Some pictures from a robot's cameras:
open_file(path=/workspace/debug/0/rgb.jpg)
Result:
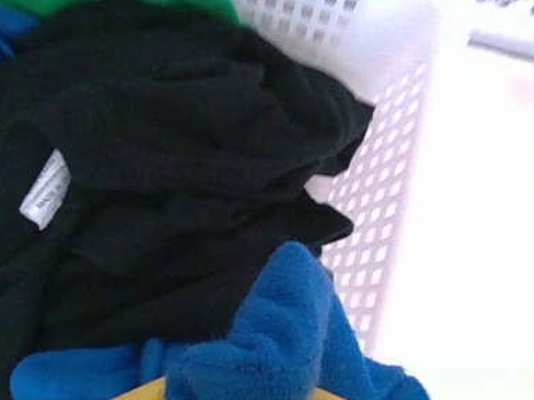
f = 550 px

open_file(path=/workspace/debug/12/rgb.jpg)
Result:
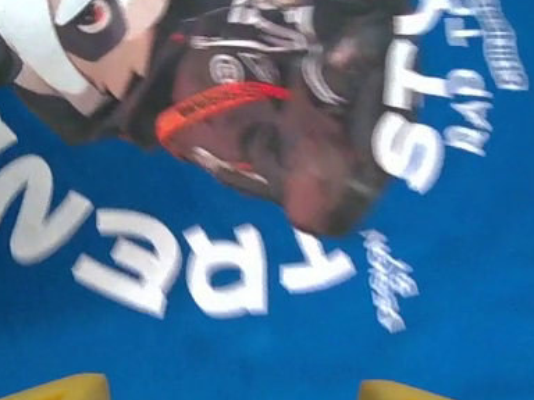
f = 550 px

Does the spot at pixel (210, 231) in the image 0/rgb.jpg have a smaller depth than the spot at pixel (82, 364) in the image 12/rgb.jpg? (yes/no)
No

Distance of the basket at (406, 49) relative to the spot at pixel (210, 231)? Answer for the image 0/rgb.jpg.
159 millimeters

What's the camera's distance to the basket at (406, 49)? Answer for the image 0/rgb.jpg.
288 millimeters

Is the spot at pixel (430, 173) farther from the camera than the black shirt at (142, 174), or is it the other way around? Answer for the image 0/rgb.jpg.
The spot at pixel (430, 173)

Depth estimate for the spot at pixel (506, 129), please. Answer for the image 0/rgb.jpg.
370 millimeters

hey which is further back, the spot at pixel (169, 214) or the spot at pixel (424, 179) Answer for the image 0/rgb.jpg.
The spot at pixel (424, 179)

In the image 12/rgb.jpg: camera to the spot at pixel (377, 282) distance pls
208 millimeters

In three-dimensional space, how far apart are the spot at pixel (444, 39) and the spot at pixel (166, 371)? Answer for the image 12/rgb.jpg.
178 millimeters

